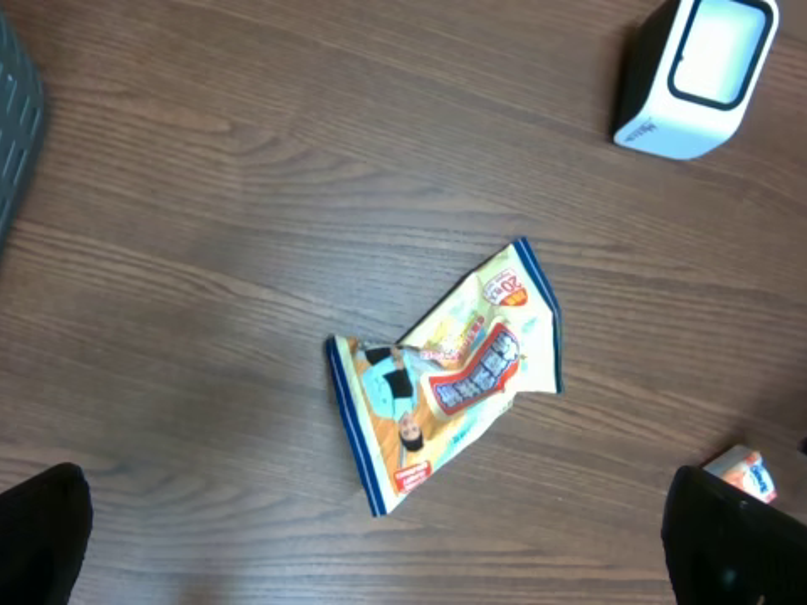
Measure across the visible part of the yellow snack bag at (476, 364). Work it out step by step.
Real size ≈ 19.6 cm
Edges: (347, 432), (560, 320)
Size in pixels = √((560 − 347)² + (432 − 320)²) = 241 px
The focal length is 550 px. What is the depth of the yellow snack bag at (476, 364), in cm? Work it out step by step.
Depth = focal length × real size / size in pixels = 550 × 19.6 / 241 = 44.7 cm
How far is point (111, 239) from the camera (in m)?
0.427
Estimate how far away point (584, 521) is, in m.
0.486
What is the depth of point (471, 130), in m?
0.480
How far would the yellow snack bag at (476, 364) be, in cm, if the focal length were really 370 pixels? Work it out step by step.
Depth = focal length × real size / size in pixels = 370 × 19.6 / 241 = 30.1 cm
